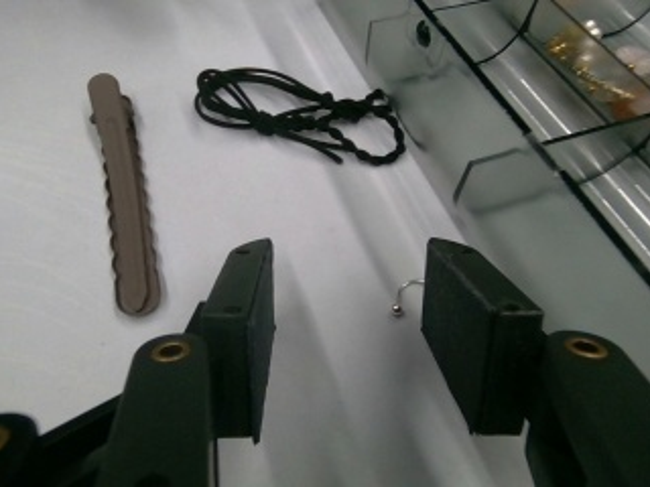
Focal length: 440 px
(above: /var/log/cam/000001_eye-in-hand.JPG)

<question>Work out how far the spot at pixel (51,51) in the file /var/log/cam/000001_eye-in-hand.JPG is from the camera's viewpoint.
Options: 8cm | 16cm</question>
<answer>16cm</answer>
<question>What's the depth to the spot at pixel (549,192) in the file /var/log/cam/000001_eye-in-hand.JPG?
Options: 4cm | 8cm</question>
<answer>8cm</answer>
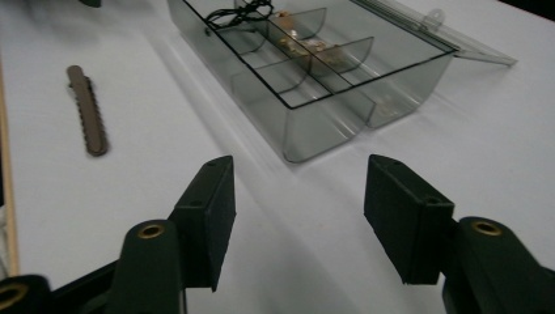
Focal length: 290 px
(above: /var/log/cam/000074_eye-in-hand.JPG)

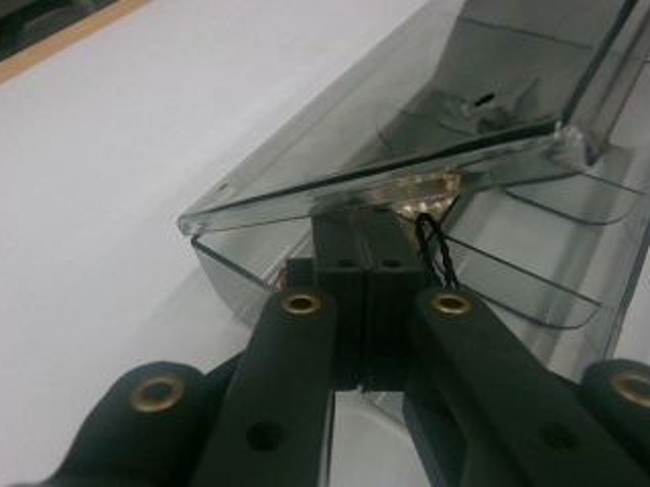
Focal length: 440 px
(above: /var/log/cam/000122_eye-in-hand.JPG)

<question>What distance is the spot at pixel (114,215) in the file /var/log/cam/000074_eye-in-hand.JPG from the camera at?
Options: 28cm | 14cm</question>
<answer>14cm</answer>
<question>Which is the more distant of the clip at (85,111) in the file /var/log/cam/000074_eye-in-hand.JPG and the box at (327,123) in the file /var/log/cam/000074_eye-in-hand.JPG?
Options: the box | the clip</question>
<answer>the clip</answer>
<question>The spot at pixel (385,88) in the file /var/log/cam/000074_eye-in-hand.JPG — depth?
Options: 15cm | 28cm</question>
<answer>15cm</answer>
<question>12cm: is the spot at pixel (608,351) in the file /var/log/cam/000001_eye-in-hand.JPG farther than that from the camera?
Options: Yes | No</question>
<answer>No</answer>
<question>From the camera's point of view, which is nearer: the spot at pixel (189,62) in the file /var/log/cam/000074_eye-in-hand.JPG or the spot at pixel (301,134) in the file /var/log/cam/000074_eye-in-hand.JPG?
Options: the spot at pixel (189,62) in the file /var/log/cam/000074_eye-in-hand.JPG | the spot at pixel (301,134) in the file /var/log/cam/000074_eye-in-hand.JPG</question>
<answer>the spot at pixel (301,134) in the file /var/log/cam/000074_eye-in-hand.JPG</answer>
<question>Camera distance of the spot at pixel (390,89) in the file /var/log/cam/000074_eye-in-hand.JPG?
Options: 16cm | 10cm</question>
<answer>16cm</answer>
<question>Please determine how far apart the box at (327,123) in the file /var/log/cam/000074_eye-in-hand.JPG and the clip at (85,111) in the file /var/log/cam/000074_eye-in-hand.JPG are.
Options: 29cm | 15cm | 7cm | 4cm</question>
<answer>15cm</answer>
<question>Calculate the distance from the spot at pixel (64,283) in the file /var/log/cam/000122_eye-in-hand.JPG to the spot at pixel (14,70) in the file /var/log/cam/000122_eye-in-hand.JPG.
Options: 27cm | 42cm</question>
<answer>27cm</answer>
